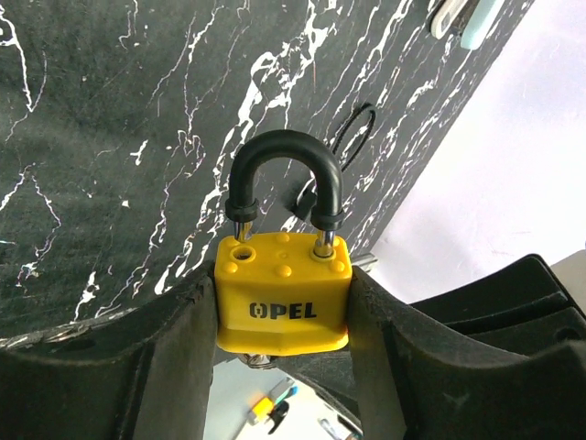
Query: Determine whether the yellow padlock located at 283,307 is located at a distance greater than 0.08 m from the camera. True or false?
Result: True.
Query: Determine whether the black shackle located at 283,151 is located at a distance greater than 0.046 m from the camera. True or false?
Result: True.
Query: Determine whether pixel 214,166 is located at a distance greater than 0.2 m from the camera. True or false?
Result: True.
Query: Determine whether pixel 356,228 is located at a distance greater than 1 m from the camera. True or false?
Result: False.
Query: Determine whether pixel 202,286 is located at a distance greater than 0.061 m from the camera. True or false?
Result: True.
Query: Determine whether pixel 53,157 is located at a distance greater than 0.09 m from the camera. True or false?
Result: True.
